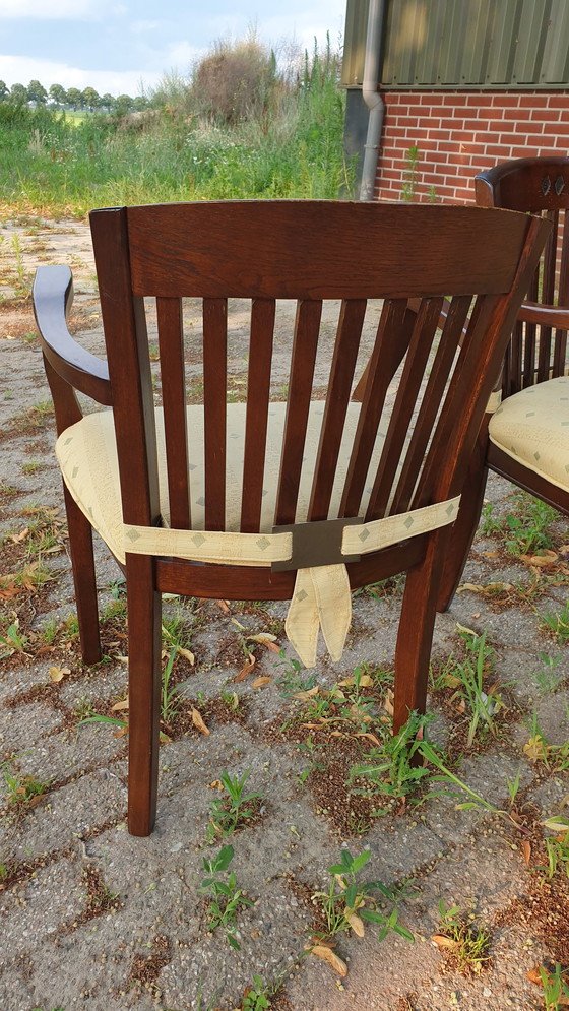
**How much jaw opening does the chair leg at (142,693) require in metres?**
0.04 meters

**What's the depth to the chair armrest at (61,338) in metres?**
1.46 meters

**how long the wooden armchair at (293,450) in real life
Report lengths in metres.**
0.90 meters

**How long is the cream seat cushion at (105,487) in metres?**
0.47 meters

